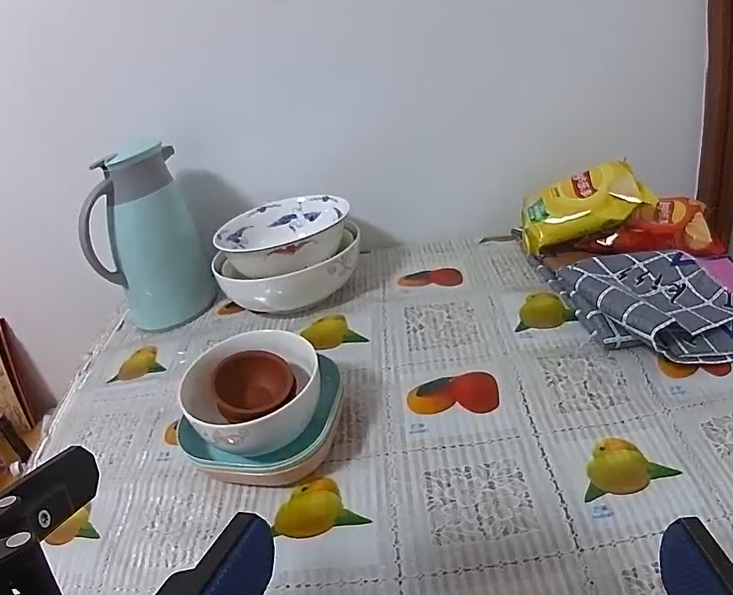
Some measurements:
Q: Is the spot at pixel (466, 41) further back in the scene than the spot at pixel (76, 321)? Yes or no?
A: No
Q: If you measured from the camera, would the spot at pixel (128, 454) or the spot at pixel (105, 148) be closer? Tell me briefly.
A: The spot at pixel (128, 454) is closest.
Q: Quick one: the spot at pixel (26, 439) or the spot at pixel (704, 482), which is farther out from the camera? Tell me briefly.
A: the spot at pixel (26, 439)
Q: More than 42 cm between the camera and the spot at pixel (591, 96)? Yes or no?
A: Yes
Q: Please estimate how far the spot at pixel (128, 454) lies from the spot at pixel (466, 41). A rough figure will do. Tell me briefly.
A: That's roughly 66 cm.
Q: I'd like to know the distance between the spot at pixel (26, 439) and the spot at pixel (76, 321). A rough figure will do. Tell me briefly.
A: It comes to 25 cm.
